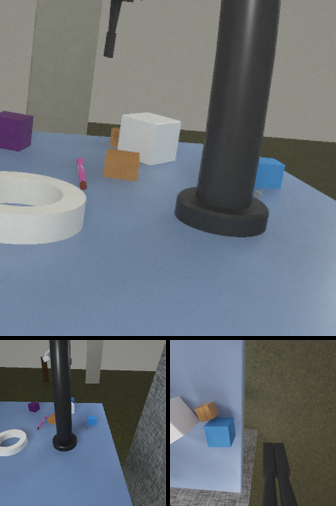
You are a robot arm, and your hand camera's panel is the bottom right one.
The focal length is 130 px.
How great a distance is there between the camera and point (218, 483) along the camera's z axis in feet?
1.017

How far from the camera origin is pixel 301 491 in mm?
1484

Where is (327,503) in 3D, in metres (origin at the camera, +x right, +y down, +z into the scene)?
(0.932, 1.000, 1.529)

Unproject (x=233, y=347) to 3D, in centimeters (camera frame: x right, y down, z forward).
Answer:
(-2.7, -11.0, 18.8)

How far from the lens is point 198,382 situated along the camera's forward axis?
214mm

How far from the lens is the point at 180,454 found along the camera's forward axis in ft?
0.924

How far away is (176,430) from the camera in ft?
0.630

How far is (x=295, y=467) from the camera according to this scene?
1.342 meters

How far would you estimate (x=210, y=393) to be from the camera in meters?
0.220

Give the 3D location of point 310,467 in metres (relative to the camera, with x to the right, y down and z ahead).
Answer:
(0.615, 0.479, 1.325)

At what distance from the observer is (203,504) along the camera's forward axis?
0.555m

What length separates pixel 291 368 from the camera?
952mm
